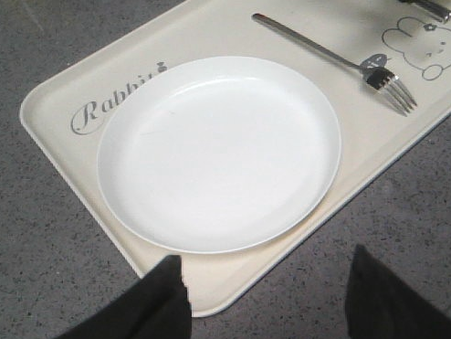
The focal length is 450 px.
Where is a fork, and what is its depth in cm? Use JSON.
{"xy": [387, 85], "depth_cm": 36.5}
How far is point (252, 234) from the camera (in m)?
0.312
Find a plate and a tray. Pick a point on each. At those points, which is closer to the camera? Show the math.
Plate: pixel (219, 154), depth ≈ 35.3 cm
Tray: pixel (445, 62), depth ≈ 39.3 cm
Comparison: 35.3 < 39.3
Answer: plate
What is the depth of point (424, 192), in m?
0.328
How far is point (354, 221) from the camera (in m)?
0.319
